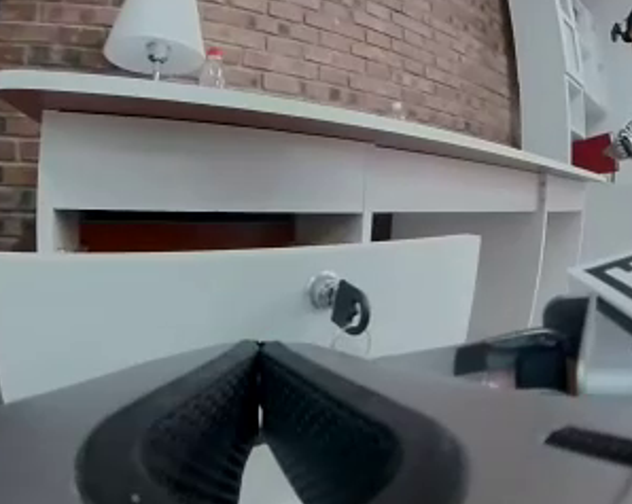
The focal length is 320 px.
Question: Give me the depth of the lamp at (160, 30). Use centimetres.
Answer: Somewhere near 43.2 centimeters.

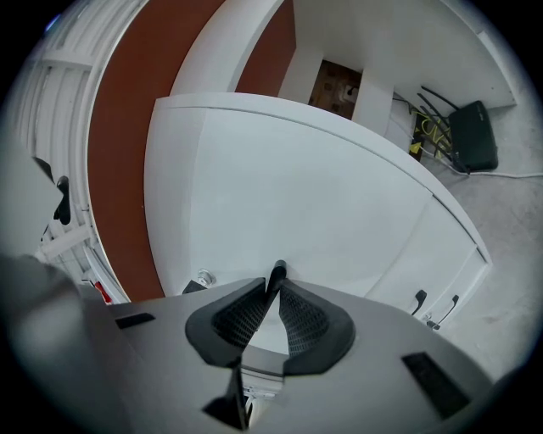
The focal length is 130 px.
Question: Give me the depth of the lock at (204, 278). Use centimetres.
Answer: Somewhere near 11.8 centimeters.

